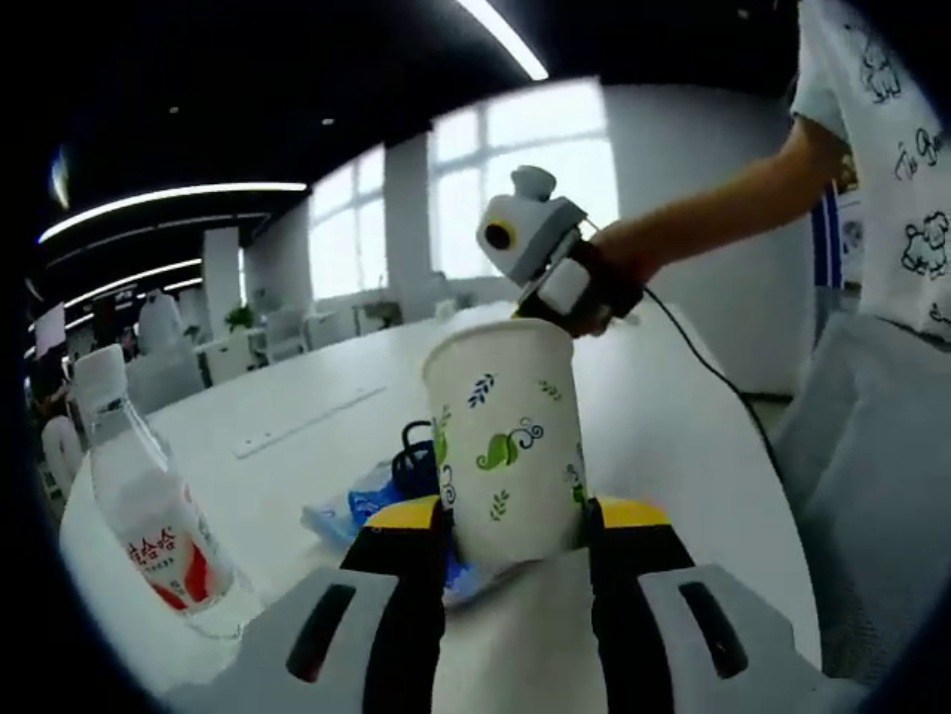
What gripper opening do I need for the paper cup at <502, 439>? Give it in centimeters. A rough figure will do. Something like 5cm.
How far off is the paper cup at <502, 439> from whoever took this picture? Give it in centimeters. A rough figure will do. I'd estimate 10cm.
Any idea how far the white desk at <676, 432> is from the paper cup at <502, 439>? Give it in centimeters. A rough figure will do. Approximately 29cm.
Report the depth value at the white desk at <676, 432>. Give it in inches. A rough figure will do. Somewhere near 12in.
